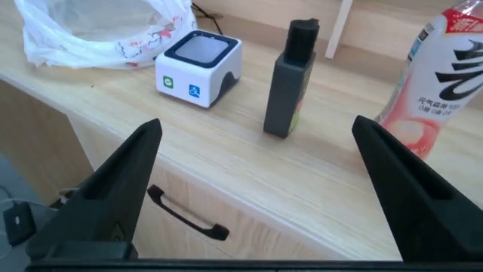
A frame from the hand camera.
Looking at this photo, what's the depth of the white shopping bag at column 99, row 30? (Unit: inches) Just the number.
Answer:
21.8
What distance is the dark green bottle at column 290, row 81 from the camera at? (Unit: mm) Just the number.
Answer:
273
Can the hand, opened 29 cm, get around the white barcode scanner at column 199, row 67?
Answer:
yes
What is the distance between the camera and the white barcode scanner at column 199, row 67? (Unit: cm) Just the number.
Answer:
33.8
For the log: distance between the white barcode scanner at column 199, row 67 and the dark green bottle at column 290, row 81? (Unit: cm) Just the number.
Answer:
13.3
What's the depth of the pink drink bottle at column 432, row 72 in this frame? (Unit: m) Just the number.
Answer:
0.208
